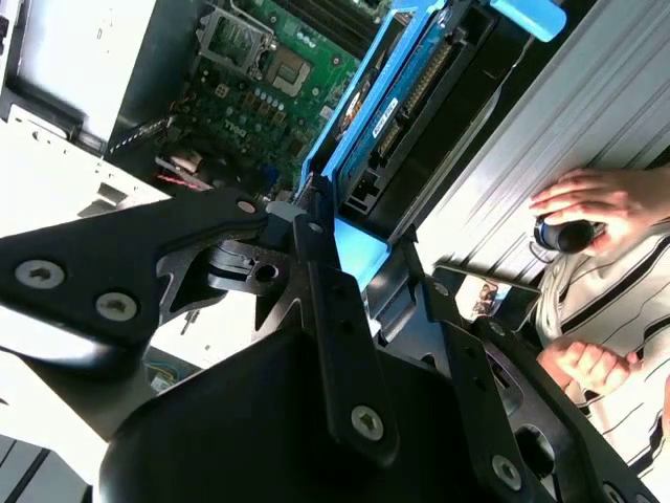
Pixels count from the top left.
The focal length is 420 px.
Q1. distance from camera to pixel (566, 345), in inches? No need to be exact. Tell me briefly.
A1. Looking through the camera, pixel (566, 345) is about 23 in away.

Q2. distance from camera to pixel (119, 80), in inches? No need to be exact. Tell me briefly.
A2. Looking through the camera, pixel (119, 80) is about 13 in away.

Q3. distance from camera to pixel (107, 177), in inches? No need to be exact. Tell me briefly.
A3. Looking through the camera, pixel (107, 177) is about 13 in away.

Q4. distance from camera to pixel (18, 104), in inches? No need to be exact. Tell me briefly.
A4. Looking through the camera, pixel (18, 104) is about 13 in away.

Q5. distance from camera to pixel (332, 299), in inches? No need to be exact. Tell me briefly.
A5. Looking through the camera, pixel (332, 299) is about 3 in away.

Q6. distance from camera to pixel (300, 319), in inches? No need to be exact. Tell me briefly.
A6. Looking through the camera, pixel (300, 319) is about 3 in away.

